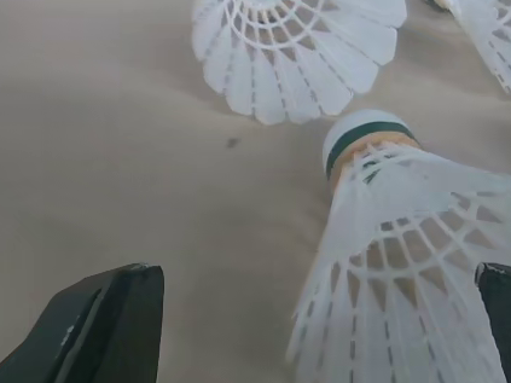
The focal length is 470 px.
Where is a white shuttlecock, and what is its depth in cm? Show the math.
Position in the image: (296, 18)
Endpoints: (193, 32), (395, 32)
Size in the image = 395 - 193 = 202 px
Physical size ≈ 6.7 cm
Depth = focal length × physical size / size in the image = 470 × 6.7 / 202 = 15.6 cm
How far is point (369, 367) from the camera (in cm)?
10.2
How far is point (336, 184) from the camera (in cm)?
12.6
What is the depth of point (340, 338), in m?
0.11
